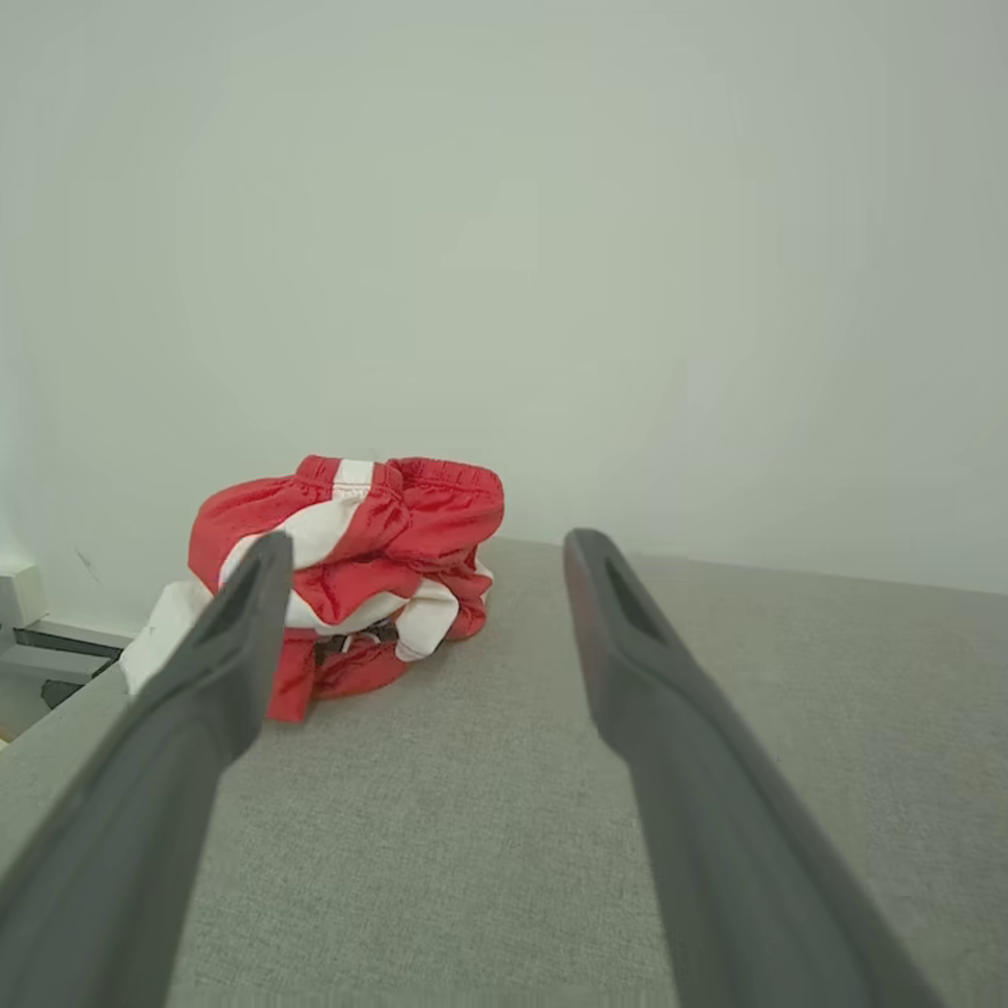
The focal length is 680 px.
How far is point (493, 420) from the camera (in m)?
0.732
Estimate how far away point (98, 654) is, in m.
1.078
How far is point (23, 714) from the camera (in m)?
1.013
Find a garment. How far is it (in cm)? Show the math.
Position in the image: (384, 522)
Endpoints: (291, 720), (331, 459)
Size in pixels = sqrt((331 - 291)^2 + (720 - 459)^2) = 264 px
Real size ≈ 14.0 cm
Depth = focal length * real size / size in pixels = 680 * 14.0 / 264 = 36.1 cm
